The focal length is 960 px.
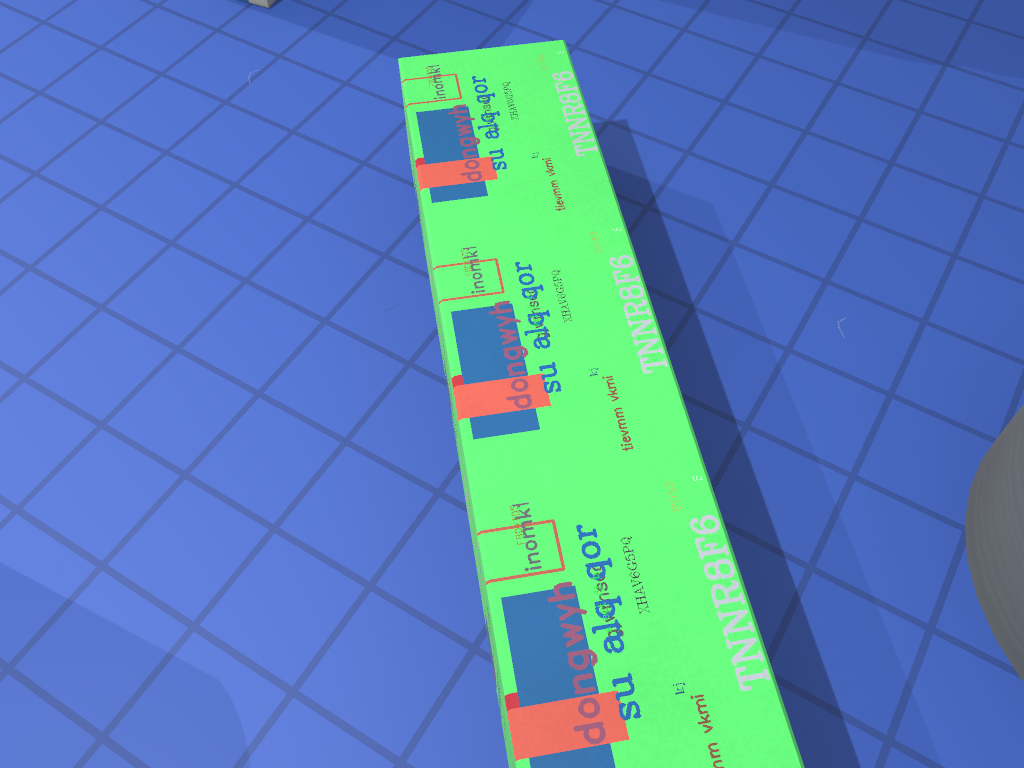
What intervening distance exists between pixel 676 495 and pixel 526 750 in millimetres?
56

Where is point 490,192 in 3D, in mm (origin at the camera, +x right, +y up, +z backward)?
(-5, 46, -232)

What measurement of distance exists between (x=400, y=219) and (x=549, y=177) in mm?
63

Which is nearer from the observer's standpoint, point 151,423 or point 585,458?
point 585,458

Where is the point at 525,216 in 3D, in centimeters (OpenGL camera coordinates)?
(0.3, 4.0, -22.7)

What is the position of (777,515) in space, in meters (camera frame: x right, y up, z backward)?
(0.062, -0.031, -0.226)

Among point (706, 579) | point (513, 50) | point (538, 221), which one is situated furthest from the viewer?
point (513, 50)

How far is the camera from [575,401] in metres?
0.197

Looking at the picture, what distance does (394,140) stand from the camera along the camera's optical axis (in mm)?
301

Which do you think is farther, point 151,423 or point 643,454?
point 151,423

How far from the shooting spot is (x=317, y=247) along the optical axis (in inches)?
10.83

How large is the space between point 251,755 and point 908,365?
18.4 centimetres

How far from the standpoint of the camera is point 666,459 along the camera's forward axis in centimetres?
19.0

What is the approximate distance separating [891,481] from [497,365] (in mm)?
102

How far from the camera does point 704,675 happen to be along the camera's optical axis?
0.542ft

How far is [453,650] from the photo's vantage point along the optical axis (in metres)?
0.208

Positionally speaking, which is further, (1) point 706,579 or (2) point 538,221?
(2) point 538,221

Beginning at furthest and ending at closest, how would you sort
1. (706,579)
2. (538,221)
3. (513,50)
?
(513,50) > (538,221) > (706,579)

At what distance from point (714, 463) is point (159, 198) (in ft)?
0.589

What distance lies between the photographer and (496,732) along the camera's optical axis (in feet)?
0.650

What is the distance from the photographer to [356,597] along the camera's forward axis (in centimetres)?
21.5

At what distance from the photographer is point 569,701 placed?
6.41 inches

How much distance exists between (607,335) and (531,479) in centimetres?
3.9
